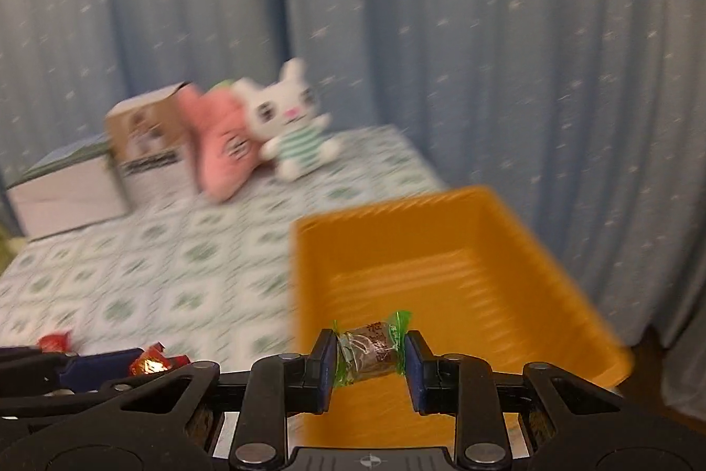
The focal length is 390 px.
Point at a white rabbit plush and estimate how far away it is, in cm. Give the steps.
Pixel: (281, 118)
Edges: (252, 136), (316, 107)
Size in pixels = √((316 - 252)² + (136 - 107)²) = 70 px
Actual size ≈ 11.3 cm
Distance from the camera = focal length × actual size / size in pixels = 390 × 11.3 / 70 = 63.0 cm
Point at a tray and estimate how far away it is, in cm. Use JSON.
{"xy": [482, 291], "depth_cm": 38.1}
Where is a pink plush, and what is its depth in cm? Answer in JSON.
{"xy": [226, 152], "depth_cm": 60.0}
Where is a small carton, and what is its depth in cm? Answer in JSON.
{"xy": [150, 137], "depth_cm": 56.4}
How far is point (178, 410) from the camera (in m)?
0.066
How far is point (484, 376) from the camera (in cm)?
8.5
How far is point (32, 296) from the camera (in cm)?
43.7
